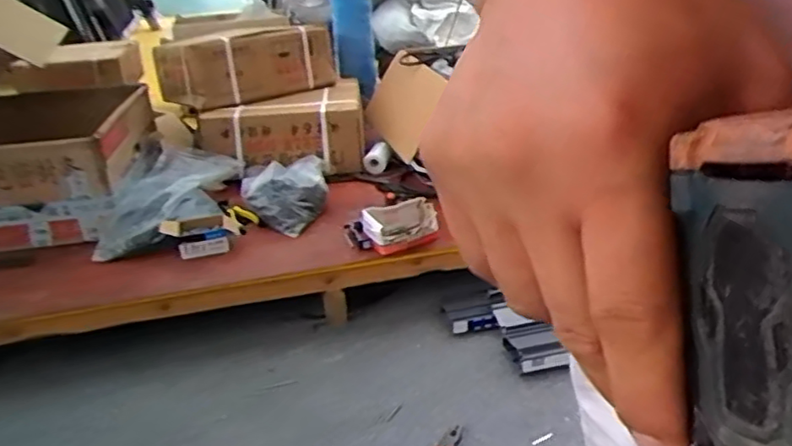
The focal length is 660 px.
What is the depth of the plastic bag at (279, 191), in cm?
173.1
